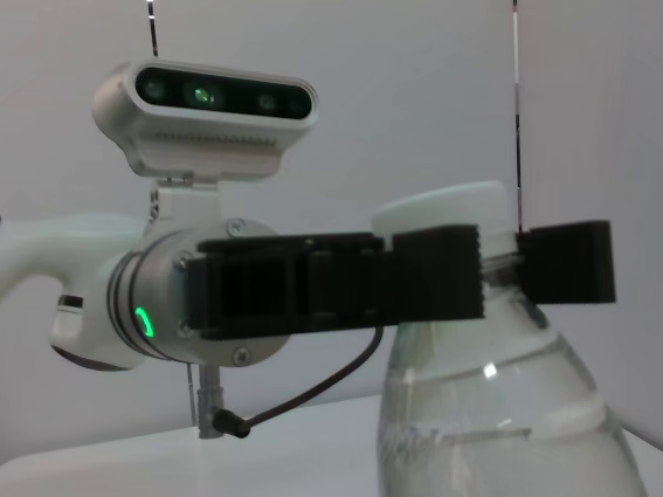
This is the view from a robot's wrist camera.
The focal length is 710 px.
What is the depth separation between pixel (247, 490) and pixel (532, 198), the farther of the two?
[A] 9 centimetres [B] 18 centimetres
B
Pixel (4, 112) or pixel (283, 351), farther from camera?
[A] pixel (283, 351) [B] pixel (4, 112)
A
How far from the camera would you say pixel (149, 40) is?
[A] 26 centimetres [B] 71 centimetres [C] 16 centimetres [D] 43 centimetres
B
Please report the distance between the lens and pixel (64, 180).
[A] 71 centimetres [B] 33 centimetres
A
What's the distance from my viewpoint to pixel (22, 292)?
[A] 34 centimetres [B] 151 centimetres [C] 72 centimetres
C
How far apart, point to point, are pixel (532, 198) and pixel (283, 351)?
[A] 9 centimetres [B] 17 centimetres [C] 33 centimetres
C
